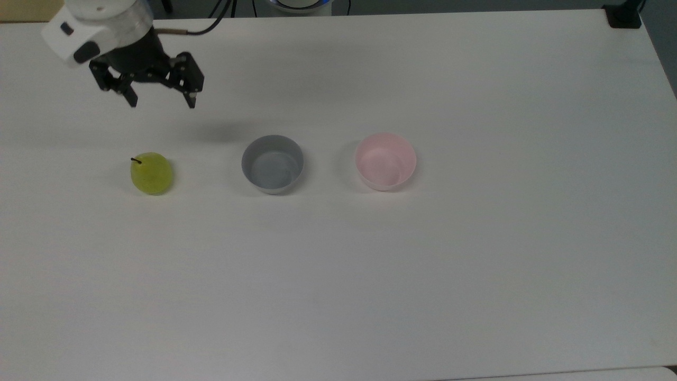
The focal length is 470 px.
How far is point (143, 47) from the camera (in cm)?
60.7
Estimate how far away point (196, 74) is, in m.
0.702
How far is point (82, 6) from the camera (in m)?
0.525
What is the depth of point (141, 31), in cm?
58.2
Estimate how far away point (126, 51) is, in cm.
59.7
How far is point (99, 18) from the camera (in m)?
0.538
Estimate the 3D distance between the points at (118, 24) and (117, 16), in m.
0.012
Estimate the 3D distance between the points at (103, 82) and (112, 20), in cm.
17.0
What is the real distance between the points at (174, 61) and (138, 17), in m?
0.099
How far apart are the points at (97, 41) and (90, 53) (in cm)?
1.8
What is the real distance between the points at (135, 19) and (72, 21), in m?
0.069
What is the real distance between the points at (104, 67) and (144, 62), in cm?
8.9
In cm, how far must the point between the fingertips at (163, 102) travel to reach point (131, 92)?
4.8
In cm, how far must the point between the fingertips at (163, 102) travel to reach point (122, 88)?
6.6
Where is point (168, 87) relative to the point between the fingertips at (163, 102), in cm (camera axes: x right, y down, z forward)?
3.1, -1.1, -6.3
